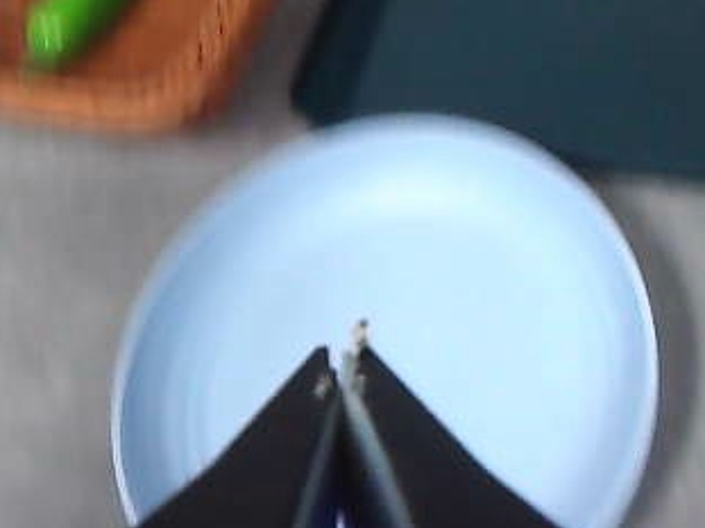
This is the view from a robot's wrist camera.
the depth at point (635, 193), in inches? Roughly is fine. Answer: 15 in.
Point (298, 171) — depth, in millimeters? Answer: 413 mm.
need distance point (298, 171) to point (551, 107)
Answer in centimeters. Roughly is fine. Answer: 10 cm.
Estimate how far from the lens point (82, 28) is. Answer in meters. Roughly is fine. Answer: 0.48 m.
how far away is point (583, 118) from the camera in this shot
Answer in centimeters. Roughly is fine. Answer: 40 cm.
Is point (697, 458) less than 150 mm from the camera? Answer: Nope.
